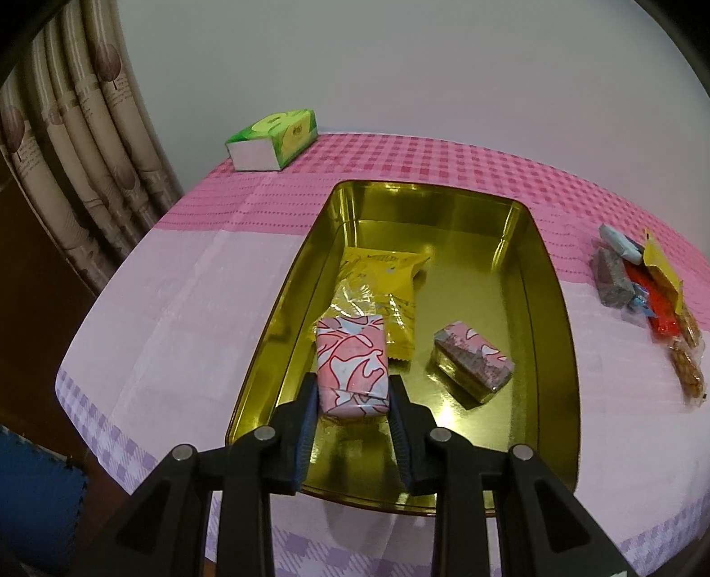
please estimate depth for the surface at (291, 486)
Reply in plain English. In camera coordinates, the surface at (291, 486) has a depth of 6.0 centimetres.
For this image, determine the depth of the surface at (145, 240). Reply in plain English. From where the picture was taken, the surface at (145, 240) is about 31.4 centimetres away.
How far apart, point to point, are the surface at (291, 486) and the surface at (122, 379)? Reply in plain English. The surface at (291, 486) and the surface at (122, 379) sit about 23.5 centimetres from each other.
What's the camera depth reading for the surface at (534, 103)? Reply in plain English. The range from the camera to the surface at (534, 103) is 30.4 centimetres.
